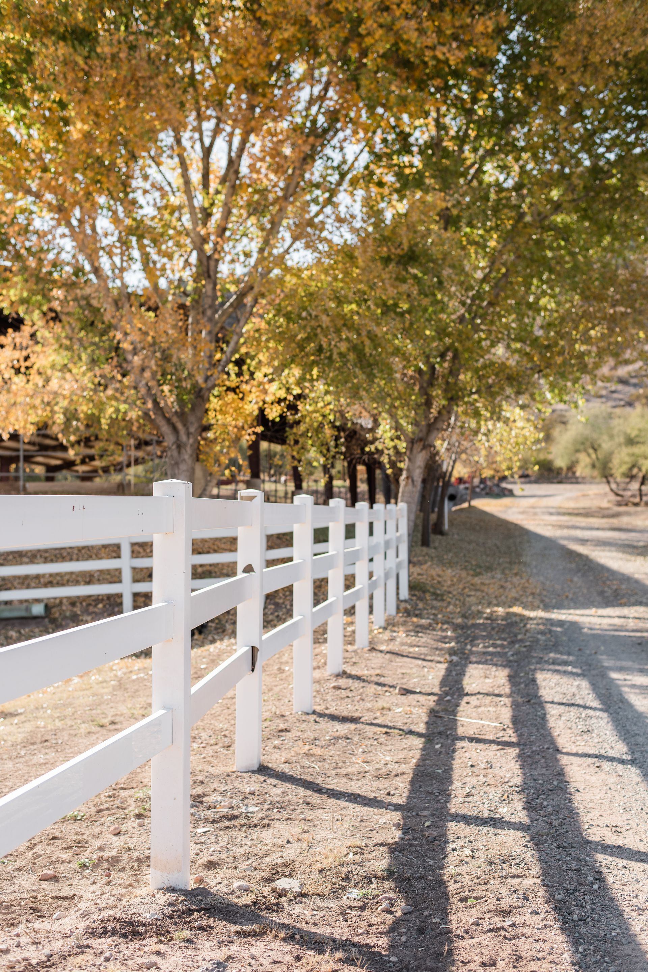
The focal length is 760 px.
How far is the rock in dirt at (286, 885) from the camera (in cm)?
299.6
